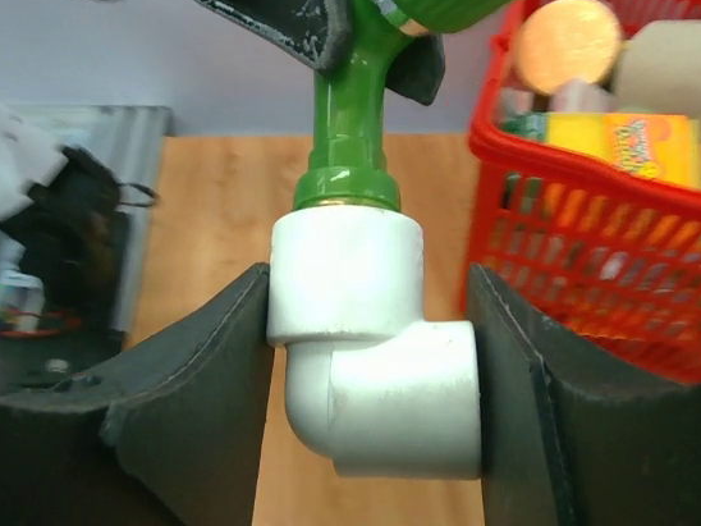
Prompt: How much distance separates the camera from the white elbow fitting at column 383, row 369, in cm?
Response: 11.6 cm

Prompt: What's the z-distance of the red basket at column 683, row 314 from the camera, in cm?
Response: 44.3 cm

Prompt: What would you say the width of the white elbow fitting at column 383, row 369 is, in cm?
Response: 4.6 cm

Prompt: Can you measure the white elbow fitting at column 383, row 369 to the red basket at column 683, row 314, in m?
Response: 0.414 m

